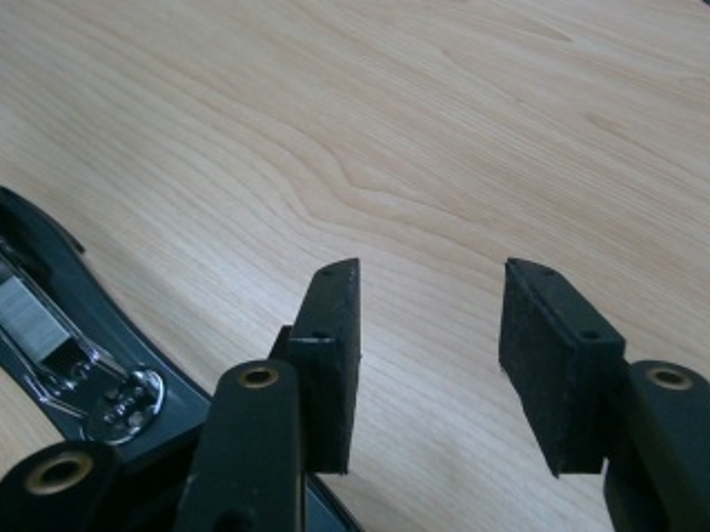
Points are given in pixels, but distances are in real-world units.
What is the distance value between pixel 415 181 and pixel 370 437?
0.388 ft

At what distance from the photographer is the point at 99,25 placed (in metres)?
0.315

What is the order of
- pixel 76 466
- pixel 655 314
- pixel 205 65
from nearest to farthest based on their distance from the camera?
pixel 76 466 < pixel 655 314 < pixel 205 65

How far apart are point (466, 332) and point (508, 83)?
0.492 ft

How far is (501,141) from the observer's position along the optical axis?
237mm

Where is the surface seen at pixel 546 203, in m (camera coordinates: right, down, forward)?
(0.088, -0.029, 0.215)

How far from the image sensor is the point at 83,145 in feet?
0.851

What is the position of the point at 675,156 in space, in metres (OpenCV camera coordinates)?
(0.156, -0.053, 0.222)

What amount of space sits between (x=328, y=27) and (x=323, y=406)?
0.276m

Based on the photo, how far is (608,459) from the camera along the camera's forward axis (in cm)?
7.1

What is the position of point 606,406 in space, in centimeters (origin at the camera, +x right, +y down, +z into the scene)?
(3.8, 2.1, 7.1)

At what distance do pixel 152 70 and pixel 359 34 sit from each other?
12.2 centimetres

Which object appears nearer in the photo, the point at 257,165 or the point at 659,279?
the point at 659,279

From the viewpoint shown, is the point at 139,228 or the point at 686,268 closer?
the point at 686,268

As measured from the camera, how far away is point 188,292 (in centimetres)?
20.8

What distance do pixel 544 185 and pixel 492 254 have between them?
4.7cm

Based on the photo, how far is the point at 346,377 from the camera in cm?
7.7

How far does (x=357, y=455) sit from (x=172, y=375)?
0.229ft

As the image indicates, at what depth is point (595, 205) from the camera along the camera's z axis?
0.212 metres

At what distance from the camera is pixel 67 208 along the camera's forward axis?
0.782ft

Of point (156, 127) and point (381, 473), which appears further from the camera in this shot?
point (156, 127)

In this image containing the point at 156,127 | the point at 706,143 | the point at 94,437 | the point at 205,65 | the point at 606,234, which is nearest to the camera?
the point at 94,437

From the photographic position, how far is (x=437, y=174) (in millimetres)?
229
